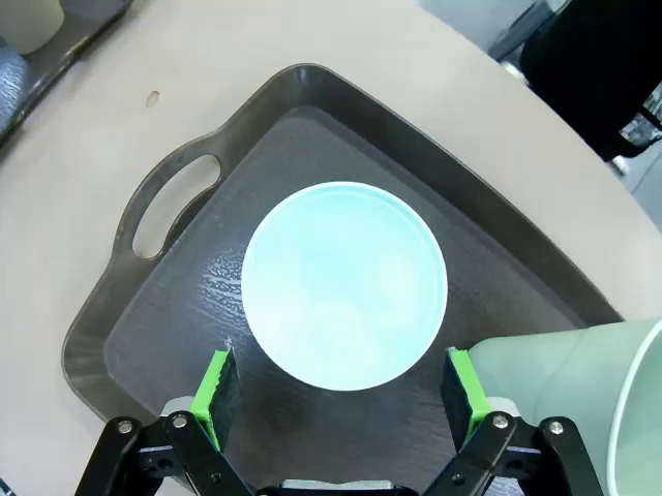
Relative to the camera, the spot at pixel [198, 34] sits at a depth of 0.273 metres.
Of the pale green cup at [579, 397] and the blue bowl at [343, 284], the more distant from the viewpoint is the blue bowl.
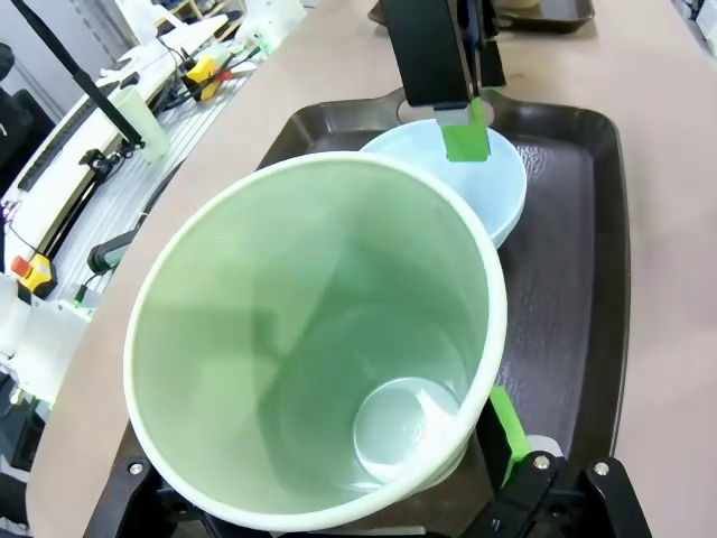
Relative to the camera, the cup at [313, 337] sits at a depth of 0.149 metres.
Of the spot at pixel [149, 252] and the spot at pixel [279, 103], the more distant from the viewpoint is the spot at pixel [279, 103].
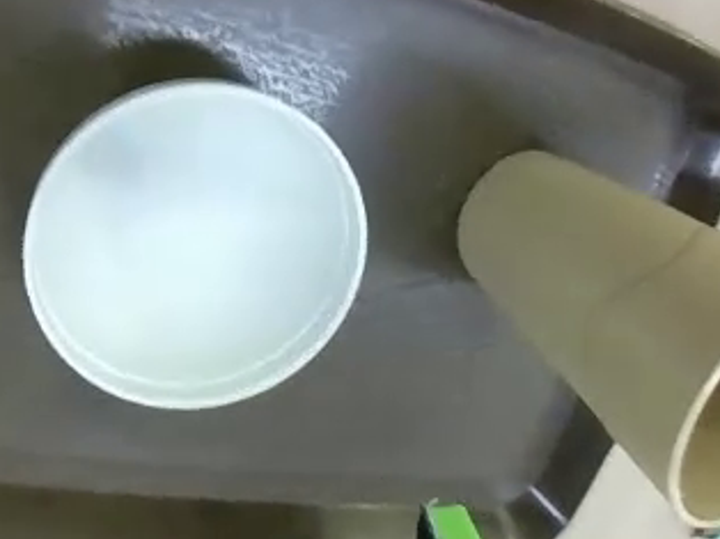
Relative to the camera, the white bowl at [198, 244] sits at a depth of 0.307 metres.
